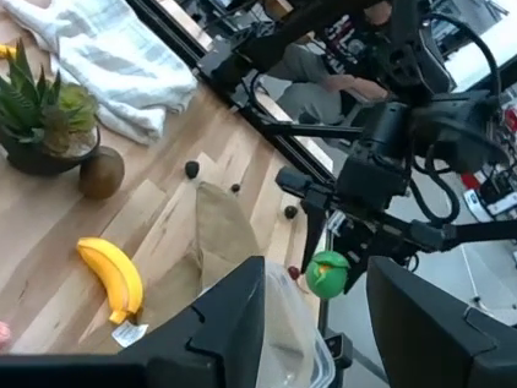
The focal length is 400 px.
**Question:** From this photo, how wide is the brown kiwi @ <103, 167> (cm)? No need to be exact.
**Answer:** Looks like 6 cm.

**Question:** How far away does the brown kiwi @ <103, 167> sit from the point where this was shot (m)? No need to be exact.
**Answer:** Roughly 0.45 m.

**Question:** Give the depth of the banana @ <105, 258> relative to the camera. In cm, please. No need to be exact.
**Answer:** Looks like 42 cm.

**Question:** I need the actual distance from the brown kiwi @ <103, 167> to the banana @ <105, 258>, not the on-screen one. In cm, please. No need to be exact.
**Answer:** Roughly 11 cm.

